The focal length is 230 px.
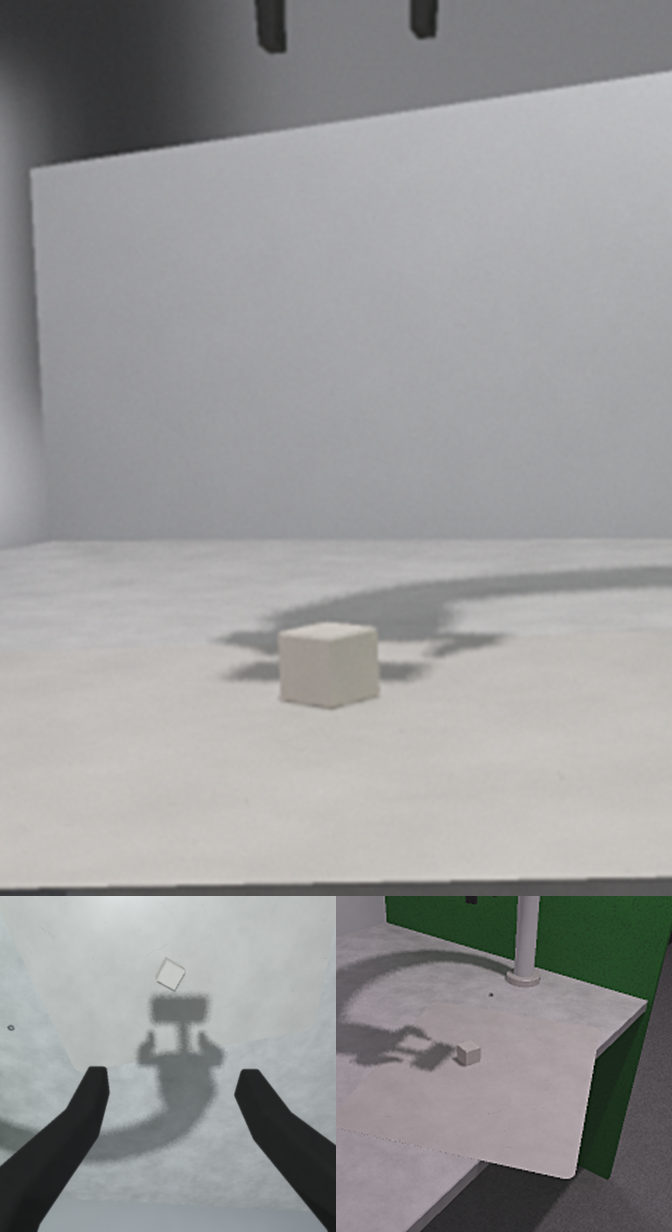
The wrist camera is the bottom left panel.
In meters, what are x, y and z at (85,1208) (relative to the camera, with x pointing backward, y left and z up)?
(-0.719, 0.269, -0.467)

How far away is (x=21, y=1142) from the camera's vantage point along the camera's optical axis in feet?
1.867

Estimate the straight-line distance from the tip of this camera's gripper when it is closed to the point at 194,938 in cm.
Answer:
31.3

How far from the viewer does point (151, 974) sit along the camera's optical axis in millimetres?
371

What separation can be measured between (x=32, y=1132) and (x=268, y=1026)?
0.596 meters

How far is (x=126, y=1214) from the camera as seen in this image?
732 millimetres

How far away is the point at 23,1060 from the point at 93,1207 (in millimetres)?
559

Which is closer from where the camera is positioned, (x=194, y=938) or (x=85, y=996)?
(x=194, y=938)

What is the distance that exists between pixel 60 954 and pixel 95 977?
2.38 inches

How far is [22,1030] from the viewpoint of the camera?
403 mm

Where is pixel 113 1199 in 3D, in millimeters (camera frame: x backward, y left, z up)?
(-749, 184, -453)

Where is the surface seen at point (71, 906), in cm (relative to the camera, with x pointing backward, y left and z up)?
(-31.1, 13.7, 22.4)

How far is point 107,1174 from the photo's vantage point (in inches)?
26.38

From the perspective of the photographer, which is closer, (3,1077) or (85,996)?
(85,996)

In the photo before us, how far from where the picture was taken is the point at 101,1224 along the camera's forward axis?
0.692m

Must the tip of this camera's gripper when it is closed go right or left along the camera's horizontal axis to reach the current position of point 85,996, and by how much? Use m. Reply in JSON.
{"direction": "left", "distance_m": 0.145}

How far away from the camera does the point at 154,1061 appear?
46.5 cm

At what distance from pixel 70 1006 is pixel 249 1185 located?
0.749 meters

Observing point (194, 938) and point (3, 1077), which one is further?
point (3, 1077)

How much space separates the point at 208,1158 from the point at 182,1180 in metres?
0.129

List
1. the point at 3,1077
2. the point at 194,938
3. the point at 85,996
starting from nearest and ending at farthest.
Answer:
the point at 194,938, the point at 85,996, the point at 3,1077

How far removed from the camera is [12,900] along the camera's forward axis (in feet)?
0.985

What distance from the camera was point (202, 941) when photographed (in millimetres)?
352

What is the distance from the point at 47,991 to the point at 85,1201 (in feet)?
2.261

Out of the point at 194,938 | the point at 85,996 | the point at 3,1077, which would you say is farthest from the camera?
the point at 3,1077

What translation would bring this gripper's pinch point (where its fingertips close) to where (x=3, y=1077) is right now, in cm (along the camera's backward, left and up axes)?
(-34.4, 35.1, -1.9)
